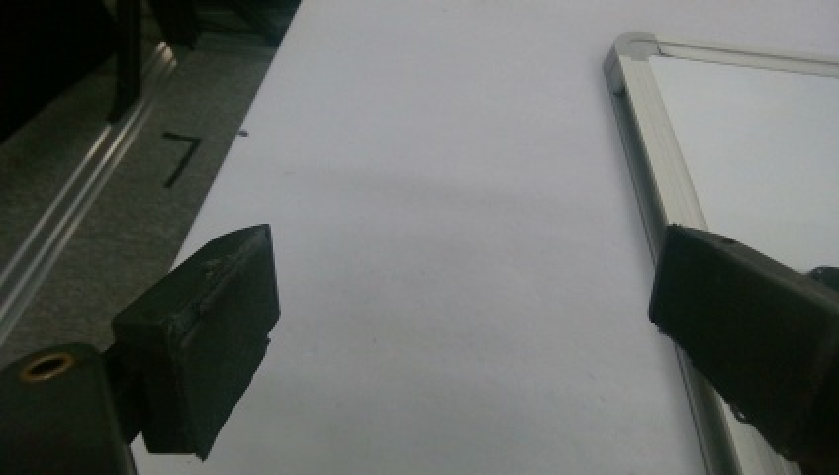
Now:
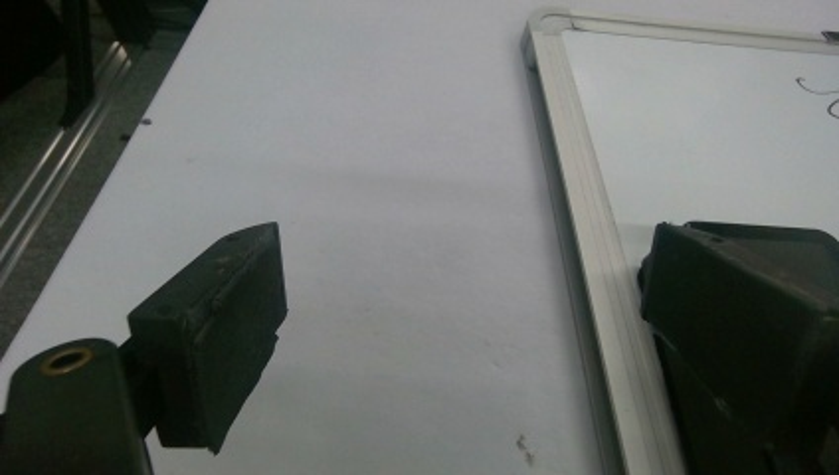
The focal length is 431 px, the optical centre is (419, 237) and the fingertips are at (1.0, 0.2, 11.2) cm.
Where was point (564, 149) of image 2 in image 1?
[660, 173]
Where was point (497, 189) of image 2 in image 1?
[588, 212]
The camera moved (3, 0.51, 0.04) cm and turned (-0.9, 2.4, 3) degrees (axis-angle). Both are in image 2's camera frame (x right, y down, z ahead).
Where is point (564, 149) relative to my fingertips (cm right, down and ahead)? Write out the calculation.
Same point in image 1: (660, 173)
Lens distortion: small
Without the rotation = (660, 173) rotated by (0.9, -2.4, -3) degrees = (634, 156)
Parallax in x = 634 - 564 = 70 px
Pixels from centre = 634 - 419 = 215 px
Depth = (focal length * move right - pixels from centre * move ahead) / parallax = (431 * 3 - 215 * 0.04) / 70 = (1293 - 8.6) / 70 = 1284.4 / 70 = 18.3 cm
Right of the camera = (x - centre x) * depth / focal length = (564 - 419) * 18.3 / 431 = 6.2 cm
Down from the camera = (y - centre y) * depth / focal length = (149 - 237) * 18.3 / 431 = -3.7 cm
Offset = (right, down, depth) - fingertips = (6.2, -3.7, 18.3) - (1.0, 0.2, 11.2) = (5.2, -3.9, 7.1) cm
Would the fingertips close on that exact spot? no
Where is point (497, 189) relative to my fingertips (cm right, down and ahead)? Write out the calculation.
Same point in image 1: (588, 212)
Lens distortion: small
Without the rotation = (588, 212) rotated by (0.9, -2.4, -3) degrees = (566, 197)
Parallax in x = 566 - 497 = 69 px
Pixels from centre = 566 - 419 = 147 px
Depth = (focal length * move right - pixels from centre * move ahead) / parallax = (431 * 3 - 147 * 0.04) / 69 = (1293 - 5.88) / 69 = 1287.12 / 69 = 18.7 cm
Right of the camera = (x - centre x) * depth / focal length = (497 - 419) * 18.7 / 431 = 3.4 cm
Down from the camera = (y - centre y) * depth / focal length = (189 - 237) * 18.7 / 431 = -2.1 cm
Offset = (right, down, depth) - fingertips = (3.4, -2.1, 18.7) - (1.0, 0.2, 11.2) = (2.4, -2.3, 7.5) cm
Would the fingertips close on that exact spot? no
